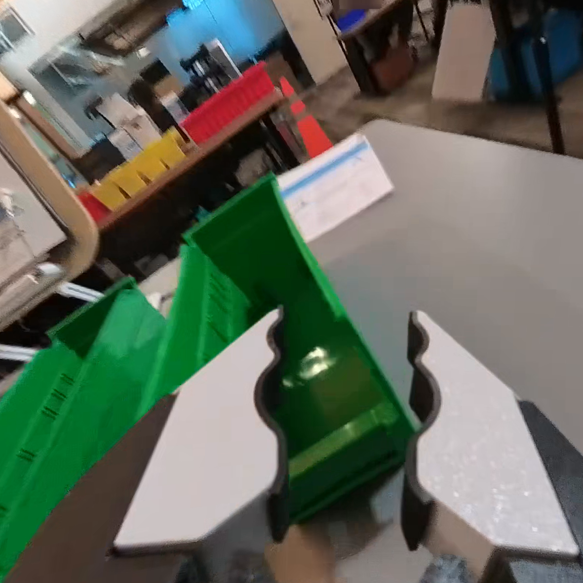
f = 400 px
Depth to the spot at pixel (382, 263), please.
roughly 14.4 in
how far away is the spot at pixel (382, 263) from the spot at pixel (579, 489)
roughly 12.3 in
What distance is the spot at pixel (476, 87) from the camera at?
roughly 94.3 in
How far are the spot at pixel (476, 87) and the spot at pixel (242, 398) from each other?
roughly 111.5 in
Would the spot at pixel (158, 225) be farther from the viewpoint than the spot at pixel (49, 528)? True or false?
true
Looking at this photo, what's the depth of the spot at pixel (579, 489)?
roughly 2.3 in
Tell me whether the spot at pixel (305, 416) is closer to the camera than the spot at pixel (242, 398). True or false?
false
